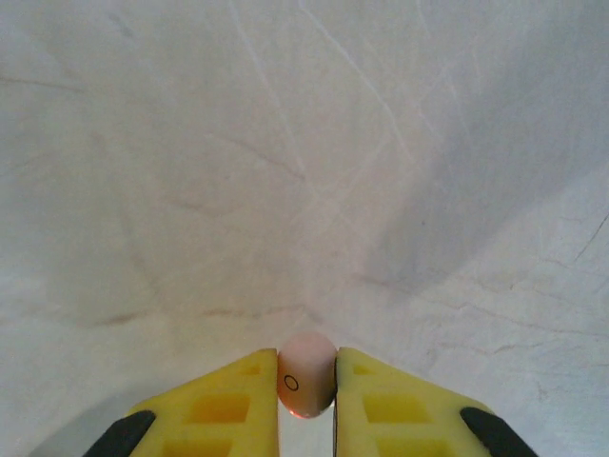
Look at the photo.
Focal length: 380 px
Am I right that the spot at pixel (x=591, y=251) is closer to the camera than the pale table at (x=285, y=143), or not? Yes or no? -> No
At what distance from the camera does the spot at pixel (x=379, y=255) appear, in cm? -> 10.6 centimeters
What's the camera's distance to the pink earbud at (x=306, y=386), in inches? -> 3.3 inches
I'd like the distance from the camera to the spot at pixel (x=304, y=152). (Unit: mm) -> 87 millimeters
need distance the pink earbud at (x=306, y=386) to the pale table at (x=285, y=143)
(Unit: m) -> 0.054 meters
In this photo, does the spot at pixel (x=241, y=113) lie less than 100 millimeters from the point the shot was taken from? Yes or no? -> Yes
